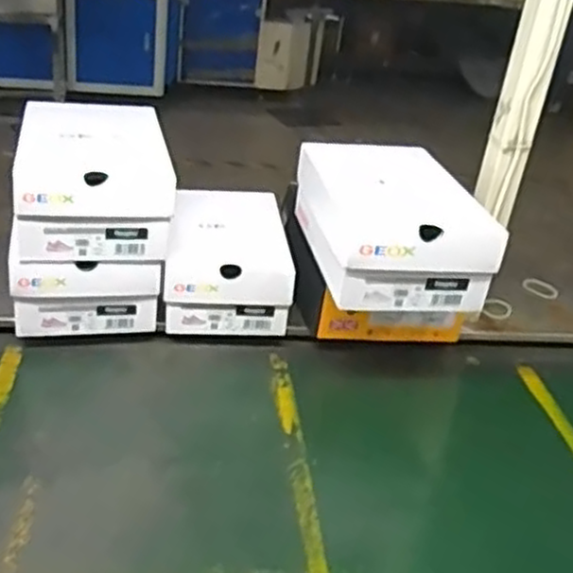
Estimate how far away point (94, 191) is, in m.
0.946
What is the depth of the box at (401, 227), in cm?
95.9
